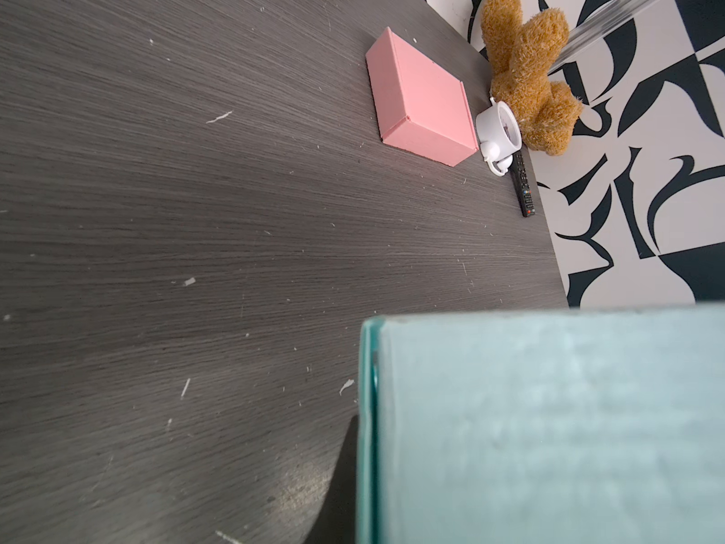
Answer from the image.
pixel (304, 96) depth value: 0.283 meters.
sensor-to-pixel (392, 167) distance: 0.344 meters.
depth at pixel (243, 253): 0.214 meters.
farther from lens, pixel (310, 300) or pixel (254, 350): Pixel (310, 300).
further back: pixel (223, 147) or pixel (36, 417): Pixel (223, 147).
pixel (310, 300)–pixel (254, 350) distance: 0.054 meters.
